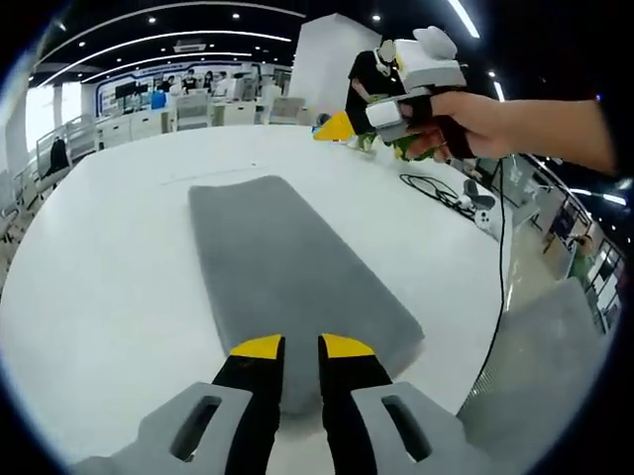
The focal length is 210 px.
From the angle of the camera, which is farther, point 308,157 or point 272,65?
point 272,65

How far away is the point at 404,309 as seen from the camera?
215mm

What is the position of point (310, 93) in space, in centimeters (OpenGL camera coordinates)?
(-0.2, 226.0, -264.2)

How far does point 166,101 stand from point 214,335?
334.5 cm

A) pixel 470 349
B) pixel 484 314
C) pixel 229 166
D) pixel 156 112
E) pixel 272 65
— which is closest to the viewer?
pixel 470 349

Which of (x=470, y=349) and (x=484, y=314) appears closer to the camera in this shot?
(x=470, y=349)

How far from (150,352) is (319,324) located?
17.0cm

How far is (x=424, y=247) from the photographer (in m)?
0.34

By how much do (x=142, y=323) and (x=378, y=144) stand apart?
929 mm

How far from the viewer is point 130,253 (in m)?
0.20

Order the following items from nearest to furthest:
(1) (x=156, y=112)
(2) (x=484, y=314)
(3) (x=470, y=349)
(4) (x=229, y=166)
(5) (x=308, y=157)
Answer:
(3) (x=470, y=349), (2) (x=484, y=314), (4) (x=229, y=166), (5) (x=308, y=157), (1) (x=156, y=112)

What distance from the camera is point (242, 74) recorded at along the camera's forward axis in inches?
169.12

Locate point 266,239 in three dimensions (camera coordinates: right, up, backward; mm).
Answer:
(-58, 2, -278)

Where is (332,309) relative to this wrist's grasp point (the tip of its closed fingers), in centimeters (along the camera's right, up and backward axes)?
(2.5, -2.0, -8.5)

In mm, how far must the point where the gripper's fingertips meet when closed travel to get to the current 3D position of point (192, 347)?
116

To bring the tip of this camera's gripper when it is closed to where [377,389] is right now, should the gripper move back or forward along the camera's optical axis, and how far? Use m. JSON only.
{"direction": "back", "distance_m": 0.066}

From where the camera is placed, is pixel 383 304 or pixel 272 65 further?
pixel 272 65

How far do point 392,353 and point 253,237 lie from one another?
222mm

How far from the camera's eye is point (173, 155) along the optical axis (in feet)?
1.60

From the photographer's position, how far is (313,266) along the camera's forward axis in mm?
254

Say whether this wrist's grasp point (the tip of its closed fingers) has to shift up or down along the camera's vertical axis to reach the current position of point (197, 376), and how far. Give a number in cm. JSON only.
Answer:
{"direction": "down", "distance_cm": 6.4}

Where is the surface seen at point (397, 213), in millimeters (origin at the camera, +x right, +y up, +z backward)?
(188, 61, -426)

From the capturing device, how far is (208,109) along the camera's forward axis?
6.354ft

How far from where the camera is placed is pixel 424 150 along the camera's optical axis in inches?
8.24

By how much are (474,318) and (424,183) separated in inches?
22.99

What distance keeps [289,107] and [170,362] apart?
2961mm

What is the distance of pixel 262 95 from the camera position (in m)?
2.68
